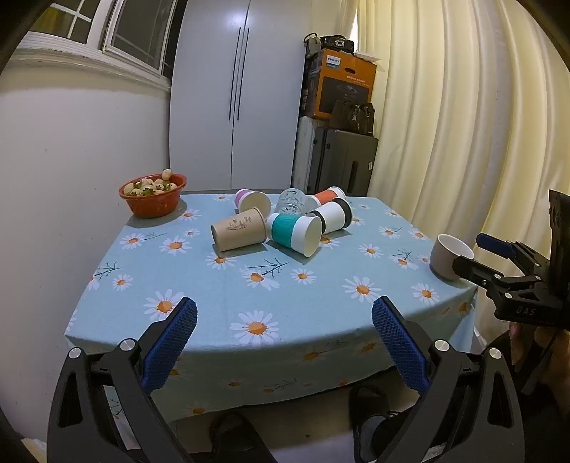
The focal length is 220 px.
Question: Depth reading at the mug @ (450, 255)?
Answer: 13.7 inches

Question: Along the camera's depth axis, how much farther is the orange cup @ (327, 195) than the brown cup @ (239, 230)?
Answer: 6.8 inches

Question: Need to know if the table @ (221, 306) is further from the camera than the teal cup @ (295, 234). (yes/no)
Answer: no

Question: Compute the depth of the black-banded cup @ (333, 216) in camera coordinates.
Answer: 18.3 inches

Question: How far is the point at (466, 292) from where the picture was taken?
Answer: 13.7 inches

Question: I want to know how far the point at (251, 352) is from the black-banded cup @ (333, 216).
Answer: 12.8 inches

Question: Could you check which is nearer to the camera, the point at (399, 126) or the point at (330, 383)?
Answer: the point at (330, 383)

